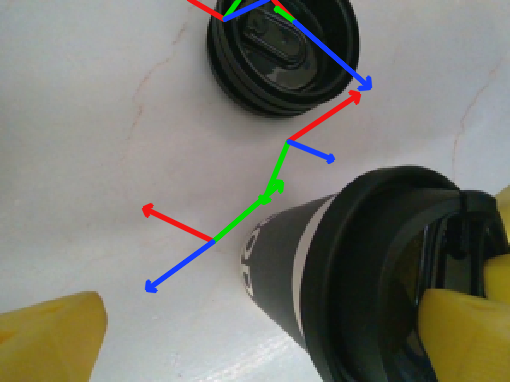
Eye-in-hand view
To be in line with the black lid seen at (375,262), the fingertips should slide 3.1 cm to the right.
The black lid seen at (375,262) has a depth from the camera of 8.5 cm.
